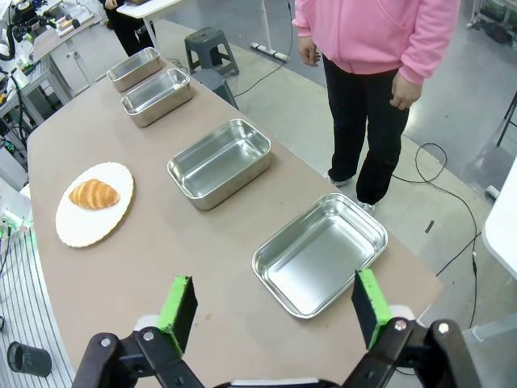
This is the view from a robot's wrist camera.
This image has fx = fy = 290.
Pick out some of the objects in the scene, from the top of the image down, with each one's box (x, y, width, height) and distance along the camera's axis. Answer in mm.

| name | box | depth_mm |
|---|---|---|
| gray plastic stool | [185, 27, 54, 48] | 1902 |
| rectangular metal tray | [107, 48, 55, 43] | 812 |
| rectangular metal tray | [121, 69, 71, 58] | 768 |
| gray plastic stool | [191, 69, 47, 40] | 1586 |
| rectangular metal tray | [167, 119, 104, 91] | 588 |
| white plate | [56, 162, 77, 85] | 556 |
| croissant | [69, 179, 51, 31] | 560 |
| rectangular metal tray | [252, 193, 136, 125] | 448 |

